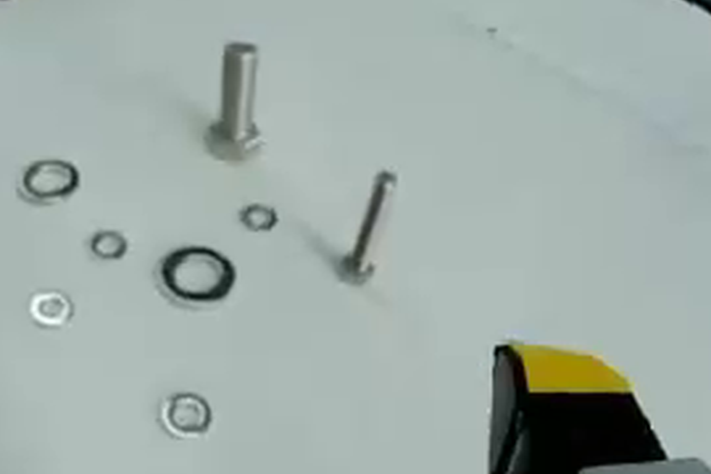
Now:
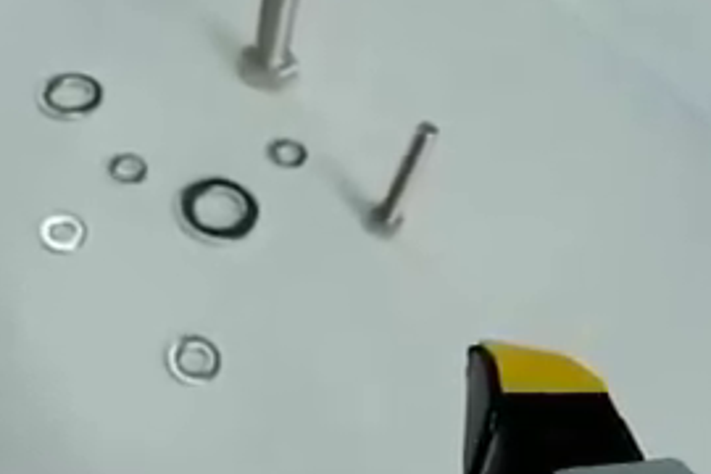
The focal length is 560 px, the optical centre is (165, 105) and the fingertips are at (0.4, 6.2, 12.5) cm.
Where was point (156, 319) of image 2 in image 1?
[146, 381]
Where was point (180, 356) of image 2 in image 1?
[172, 412]
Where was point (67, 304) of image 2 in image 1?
[58, 375]
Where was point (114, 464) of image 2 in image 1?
out of view
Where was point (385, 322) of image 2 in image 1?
[365, 365]
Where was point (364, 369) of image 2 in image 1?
[349, 411]
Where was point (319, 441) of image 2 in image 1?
out of view
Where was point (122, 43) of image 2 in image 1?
[94, 129]
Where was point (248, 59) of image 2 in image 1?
[215, 134]
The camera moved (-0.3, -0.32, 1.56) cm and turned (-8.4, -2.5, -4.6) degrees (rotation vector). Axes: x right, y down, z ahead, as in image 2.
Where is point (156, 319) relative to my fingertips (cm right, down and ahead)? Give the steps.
Match in image 1: (146, 381)
Lens distortion: too large to triangulate
Estimated depth: about 20.0 cm
Right of the camera: about -0.3 cm
Down from the camera: about 8.1 cm
Offset = (right, down, depth) - fingertips = (-0.3, 8.1, 20.0) - (0.4, 6.2, 12.5) = (-0.7, 1.9, 7.5) cm
Would closing now pinch that exact spot? no
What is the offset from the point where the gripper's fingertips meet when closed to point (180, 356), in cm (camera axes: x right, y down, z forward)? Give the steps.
Match in image 1: (172, 412)
Lens distortion: too large to triangulate
Estimated depth: about 18.9 cm
Right of the camera: about 0.5 cm
Down from the camera: about 9.1 cm
Offset = (right, down, depth) - fingertips = (0.5, 9.1, 18.9) - (0.4, 6.2, 12.5) = (0.1, 2.9, 6.4) cm
Would closing now pinch that exact spot? no
